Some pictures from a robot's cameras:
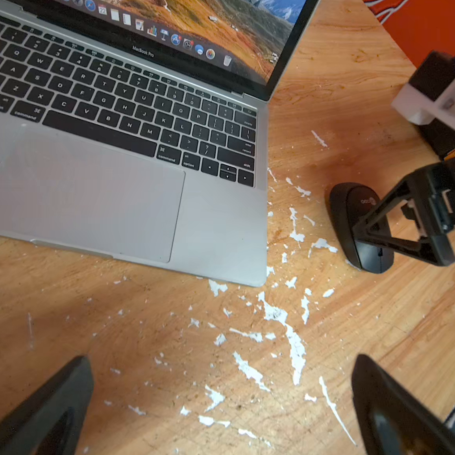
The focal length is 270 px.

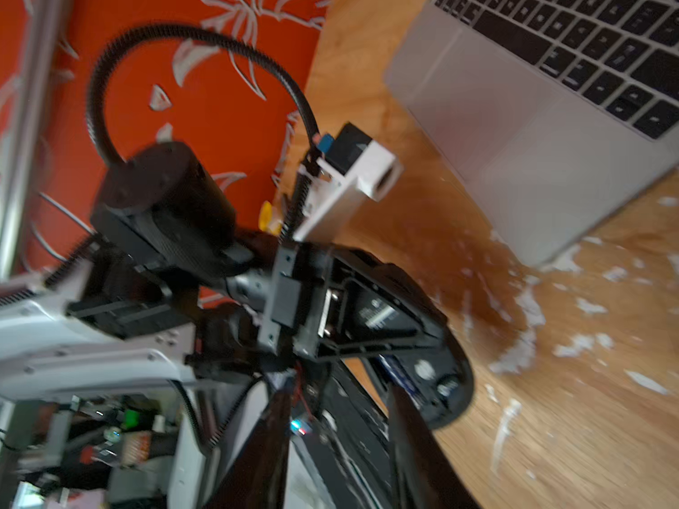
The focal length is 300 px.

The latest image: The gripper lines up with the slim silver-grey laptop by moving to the right.
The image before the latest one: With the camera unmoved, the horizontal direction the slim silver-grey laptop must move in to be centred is right.
